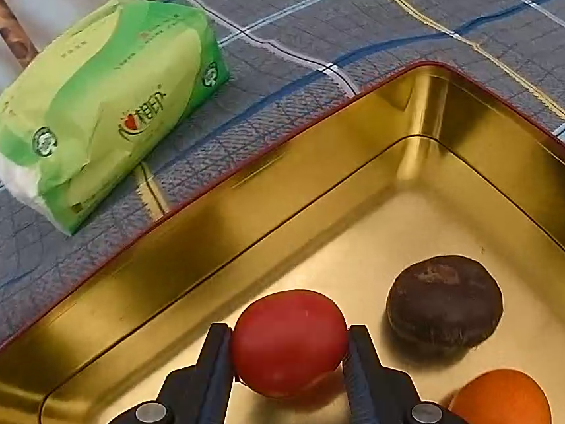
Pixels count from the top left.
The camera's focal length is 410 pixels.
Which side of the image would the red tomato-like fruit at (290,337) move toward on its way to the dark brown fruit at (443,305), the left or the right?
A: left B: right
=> B
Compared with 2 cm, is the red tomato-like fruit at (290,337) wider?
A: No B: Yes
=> B
